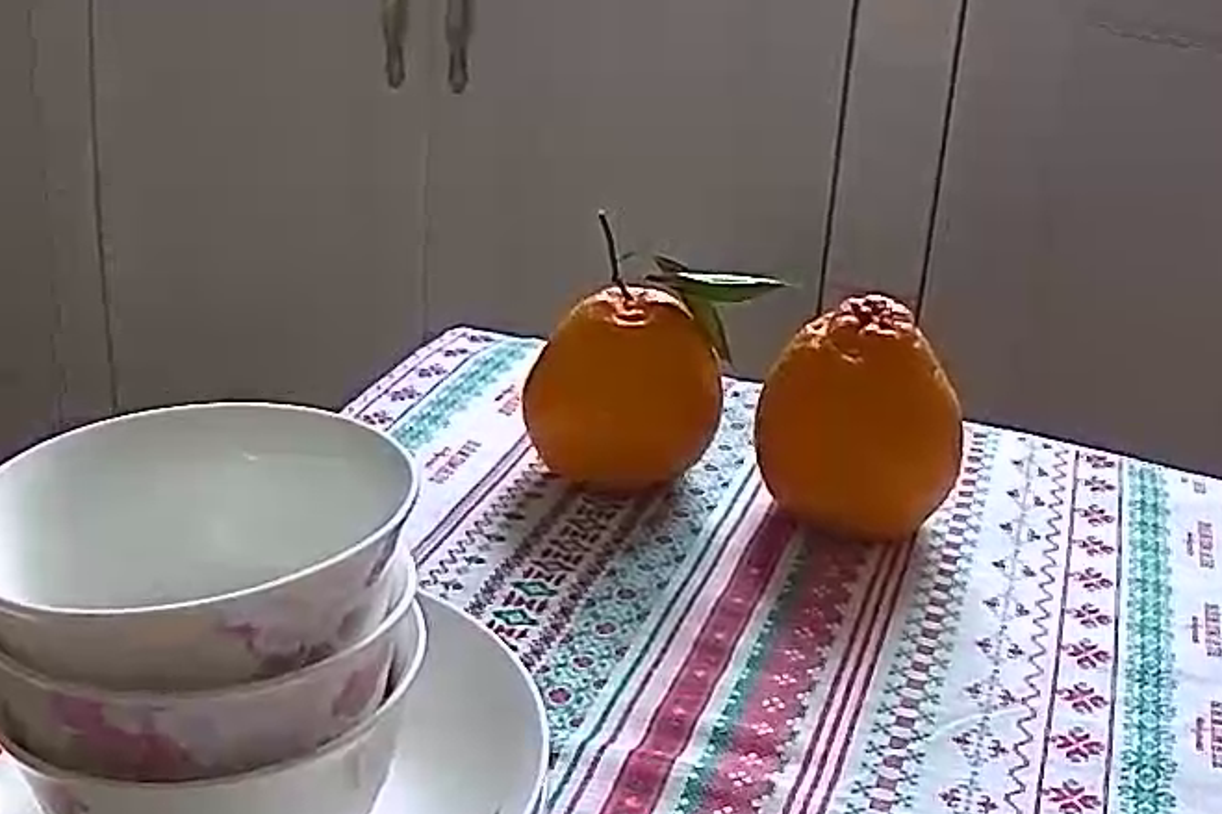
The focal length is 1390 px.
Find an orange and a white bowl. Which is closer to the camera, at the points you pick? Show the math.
Orange: at (855, 408), depth ~ 50.6 cm
White bowl: at (197, 542), depth ~ 31.7 cm
Comparison: 31.7 < 50.6
Closer to the camera: white bowl
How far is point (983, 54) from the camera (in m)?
1.062
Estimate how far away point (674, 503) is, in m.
0.553
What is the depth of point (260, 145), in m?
1.183
